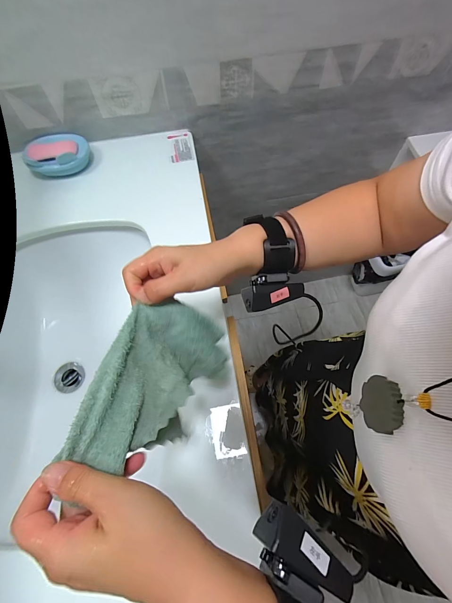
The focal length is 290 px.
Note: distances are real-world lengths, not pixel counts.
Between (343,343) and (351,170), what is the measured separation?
0.592 m

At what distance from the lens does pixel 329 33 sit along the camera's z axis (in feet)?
1.717

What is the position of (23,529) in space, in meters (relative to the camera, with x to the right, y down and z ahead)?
(-0.118, 0.133, 0.170)

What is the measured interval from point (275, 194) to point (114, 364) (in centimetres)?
76.5

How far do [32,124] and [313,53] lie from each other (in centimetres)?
54.9

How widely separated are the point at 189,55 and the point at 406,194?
18.32 inches

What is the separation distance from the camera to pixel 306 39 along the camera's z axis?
1.721 feet

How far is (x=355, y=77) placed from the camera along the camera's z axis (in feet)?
1.943

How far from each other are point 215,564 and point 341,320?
1396 millimetres

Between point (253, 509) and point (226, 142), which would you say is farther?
point (226, 142)

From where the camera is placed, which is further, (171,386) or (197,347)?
(197,347)

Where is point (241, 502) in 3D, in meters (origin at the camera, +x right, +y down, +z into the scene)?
(0.019, 0.237, 0.343)

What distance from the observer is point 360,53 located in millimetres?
558

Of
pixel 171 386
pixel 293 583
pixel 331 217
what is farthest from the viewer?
pixel 331 217

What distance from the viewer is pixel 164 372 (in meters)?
0.276

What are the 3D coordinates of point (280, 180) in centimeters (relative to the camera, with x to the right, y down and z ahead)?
(15.3, -34.2, 82.4)

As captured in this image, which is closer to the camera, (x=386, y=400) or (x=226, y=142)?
(x=386, y=400)

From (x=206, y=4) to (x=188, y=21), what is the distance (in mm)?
34

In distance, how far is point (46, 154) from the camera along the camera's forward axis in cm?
55.2

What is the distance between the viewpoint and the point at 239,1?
1.515 ft

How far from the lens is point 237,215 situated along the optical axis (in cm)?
90.6

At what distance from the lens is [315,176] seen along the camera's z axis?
836mm

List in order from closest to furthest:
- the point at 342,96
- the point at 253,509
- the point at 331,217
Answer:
1. the point at 331,217
2. the point at 253,509
3. the point at 342,96
